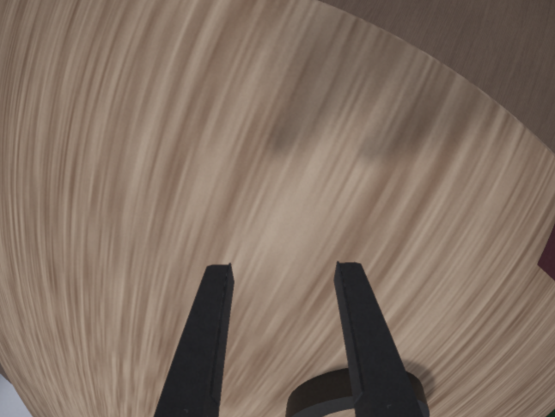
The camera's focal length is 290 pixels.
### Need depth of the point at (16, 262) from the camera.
approximately 185 millimetres

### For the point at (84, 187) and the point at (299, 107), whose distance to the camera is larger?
the point at (84, 187)

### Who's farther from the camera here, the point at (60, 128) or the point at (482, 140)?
the point at (60, 128)

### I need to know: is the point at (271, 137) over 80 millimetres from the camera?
yes

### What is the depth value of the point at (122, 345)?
approximately 193 millimetres

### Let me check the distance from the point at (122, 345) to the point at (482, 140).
approximately 277 millimetres

